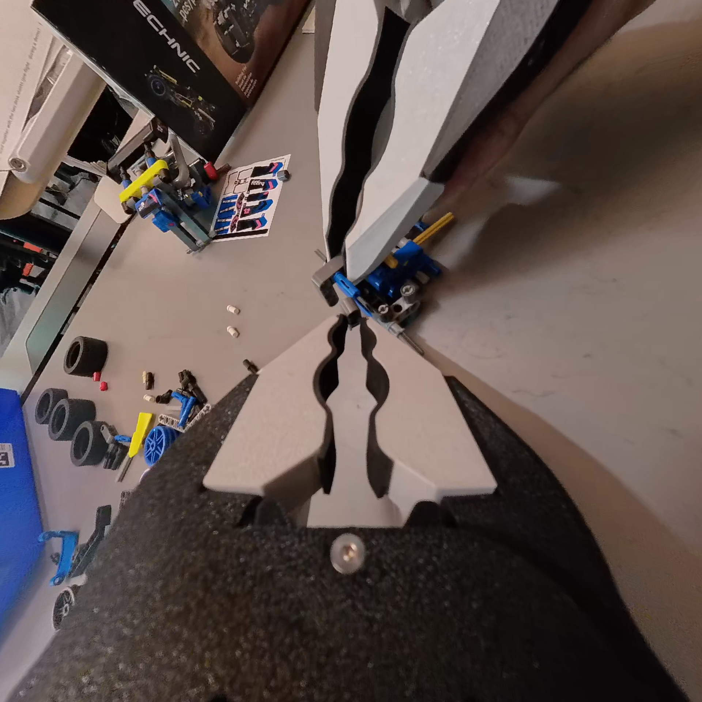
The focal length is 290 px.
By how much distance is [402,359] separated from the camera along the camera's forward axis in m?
0.10

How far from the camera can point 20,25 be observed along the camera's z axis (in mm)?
255

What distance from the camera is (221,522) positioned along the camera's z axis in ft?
0.19

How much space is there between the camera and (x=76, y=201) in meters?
2.50

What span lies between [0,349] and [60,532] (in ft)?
12.67

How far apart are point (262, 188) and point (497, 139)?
8.83 inches

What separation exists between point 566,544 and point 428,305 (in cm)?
12.9

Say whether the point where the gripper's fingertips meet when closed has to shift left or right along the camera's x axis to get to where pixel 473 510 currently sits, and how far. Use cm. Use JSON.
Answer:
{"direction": "right", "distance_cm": 2.5}

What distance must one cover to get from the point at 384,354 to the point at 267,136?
28.7cm

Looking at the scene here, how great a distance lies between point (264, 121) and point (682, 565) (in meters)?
0.41

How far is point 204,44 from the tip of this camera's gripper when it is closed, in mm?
301

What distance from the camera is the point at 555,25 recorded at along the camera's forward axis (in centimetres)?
6.9

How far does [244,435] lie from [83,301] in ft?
1.61

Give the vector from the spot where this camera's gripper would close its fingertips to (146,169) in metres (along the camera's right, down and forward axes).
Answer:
(-0.168, -0.135, 0.089)

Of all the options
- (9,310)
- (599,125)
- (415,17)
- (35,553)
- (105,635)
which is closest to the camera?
(105,635)

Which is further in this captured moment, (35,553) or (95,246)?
(95,246)

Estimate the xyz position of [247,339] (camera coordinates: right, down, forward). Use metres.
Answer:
(-0.082, -0.009, 0.232)

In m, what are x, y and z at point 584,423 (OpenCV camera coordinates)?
(0.098, 0.030, 0.123)

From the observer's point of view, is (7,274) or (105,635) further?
(7,274)

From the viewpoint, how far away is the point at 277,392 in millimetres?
89

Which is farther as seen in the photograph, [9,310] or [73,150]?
[9,310]

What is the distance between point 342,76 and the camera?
0.359ft

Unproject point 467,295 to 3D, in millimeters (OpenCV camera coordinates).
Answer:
(63, -30, 159)

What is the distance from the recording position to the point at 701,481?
0.342 feet

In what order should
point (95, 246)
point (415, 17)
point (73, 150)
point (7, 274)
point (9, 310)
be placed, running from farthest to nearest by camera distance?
point (9, 310) > point (7, 274) > point (73, 150) > point (95, 246) > point (415, 17)

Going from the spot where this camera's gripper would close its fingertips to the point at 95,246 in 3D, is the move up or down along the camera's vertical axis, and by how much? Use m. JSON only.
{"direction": "up", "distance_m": 0.136}

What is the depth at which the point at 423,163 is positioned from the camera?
0.313ft
